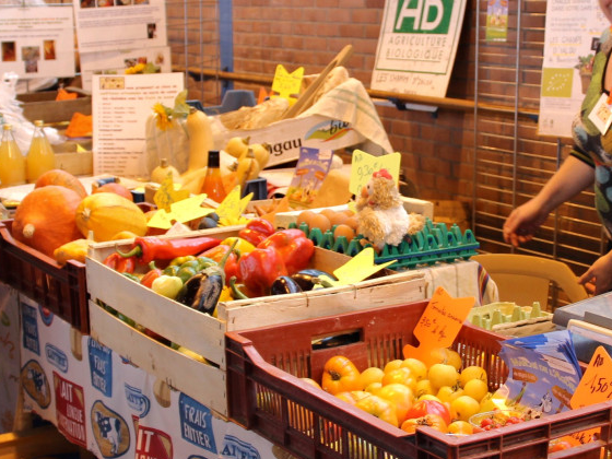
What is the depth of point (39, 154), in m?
4.121
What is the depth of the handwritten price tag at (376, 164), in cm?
242.4
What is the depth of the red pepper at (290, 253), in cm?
237.7
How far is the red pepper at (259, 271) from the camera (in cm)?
226.0
